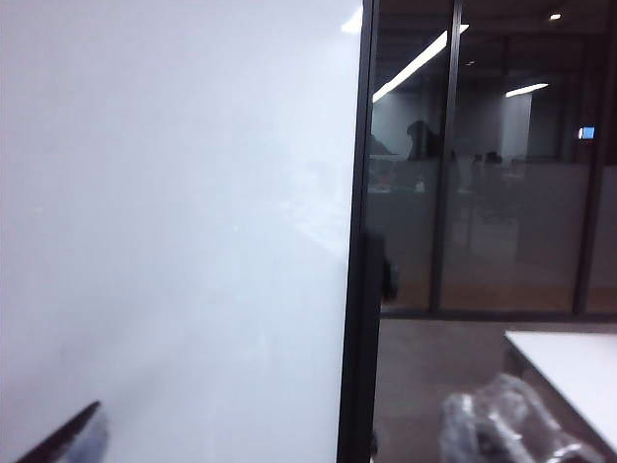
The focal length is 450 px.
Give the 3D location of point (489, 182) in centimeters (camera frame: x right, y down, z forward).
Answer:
(124.8, -34.1, 308.9)

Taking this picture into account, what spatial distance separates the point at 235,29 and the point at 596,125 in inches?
131.47

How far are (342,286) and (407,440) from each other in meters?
1.698

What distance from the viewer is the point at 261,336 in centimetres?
50.0

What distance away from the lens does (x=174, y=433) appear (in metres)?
0.508

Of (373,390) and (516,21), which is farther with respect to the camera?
(516,21)

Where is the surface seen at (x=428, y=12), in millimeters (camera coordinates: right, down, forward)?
(791, -1440, 2951)

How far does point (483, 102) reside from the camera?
3.009 m

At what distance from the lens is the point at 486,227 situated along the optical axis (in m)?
3.141

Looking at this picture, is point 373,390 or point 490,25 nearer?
point 373,390

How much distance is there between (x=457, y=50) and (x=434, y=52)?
0.474 ft

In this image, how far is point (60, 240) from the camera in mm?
459

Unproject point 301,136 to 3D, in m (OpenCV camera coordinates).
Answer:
(-0.007, -0.099, 0.467)

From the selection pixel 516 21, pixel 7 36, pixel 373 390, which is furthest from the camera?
pixel 516 21

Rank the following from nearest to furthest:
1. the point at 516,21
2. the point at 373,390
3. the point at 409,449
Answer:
the point at 373,390
the point at 409,449
the point at 516,21

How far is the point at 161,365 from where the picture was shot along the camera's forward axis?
0.493 meters

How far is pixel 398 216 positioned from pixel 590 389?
2178 millimetres

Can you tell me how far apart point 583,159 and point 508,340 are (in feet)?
7.806

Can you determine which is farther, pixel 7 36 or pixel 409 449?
pixel 409 449

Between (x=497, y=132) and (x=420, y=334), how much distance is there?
1.459 meters

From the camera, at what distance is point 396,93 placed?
3008 mm

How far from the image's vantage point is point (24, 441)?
1.604ft

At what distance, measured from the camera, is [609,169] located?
3.048 metres
